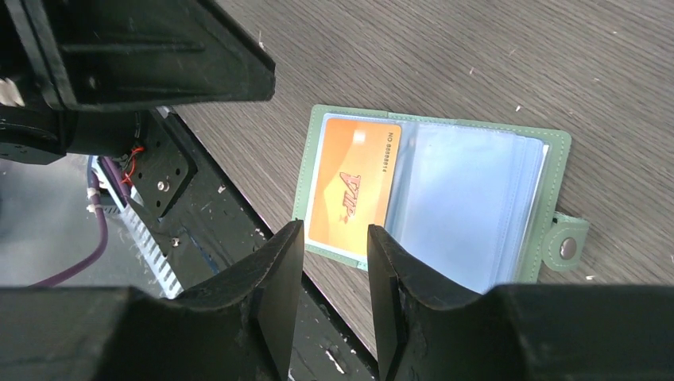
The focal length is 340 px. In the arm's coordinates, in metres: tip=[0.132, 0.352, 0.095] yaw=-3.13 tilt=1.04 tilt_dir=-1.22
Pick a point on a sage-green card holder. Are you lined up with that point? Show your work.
Sage-green card holder: pixel (548, 242)
Going straight down, the gripper lands at: (396, 225)
Offset right in the image ≈ 0.083 m
Offset up in the image ≈ -0.007 m
Image right, in the arm's axes = (cos(yaw), sin(yaw)) = (cos(-3.13), sin(-3.13)) = (-1.000, -0.012)
Image up, in the arm's axes = (-sin(yaw), cos(yaw)) = (0.012, -1.000)
Move = offset right × image right + offset up × image up = 0.083 × (-1.000, -0.012) + (-0.007) × (0.012, -1.000) = (-0.083, 0.006) m
Target = tip + move = (0.132, 0.352) + (-0.083, 0.006) = (0.049, 0.358) m
Length of the move = √((-0.083)² + 0.006²) = 0.083 m
Lined up (within 0.02 m)? 0.083 ≥ 0.02, so no
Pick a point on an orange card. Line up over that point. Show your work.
Orange card: pixel (358, 154)
Going straight down, the gripper lands at: (396, 225)
Offset right in the image ≈ -0.022 m
Offset up in the image ≈ 0.046 m
Image right, in the arm's axes = (cos(yaw), sin(yaw)) = (cos(-3.13), sin(-3.13)) = (-1.000, -0.012)
Image up, in the arm's axes = (-sin(yaw), cos(yaw)) = (0.012, -1.000)
Move = offset right × image right + offset up × image up = -0.022 × (-1.000, -0.012) + 0.046 × (0.012, -1.000) = (0.023, -0.046) m
Target = tip + move = (0.132, 0.352) + (0.023, -0.046) = (0.155, 0.306) m
Length of the move = √(0.023² + (-0.046)²) = 0.051 m
Lined up already (within 0.02 m)? 0.051 ≥ 0.02, so no
